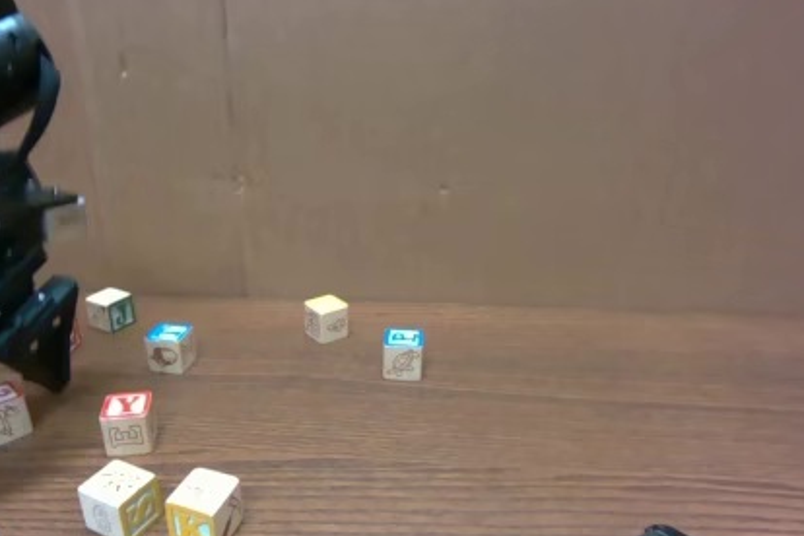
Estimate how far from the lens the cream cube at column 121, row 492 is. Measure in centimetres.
33.5 centimetres
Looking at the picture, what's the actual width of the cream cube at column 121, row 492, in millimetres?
43 millimetres
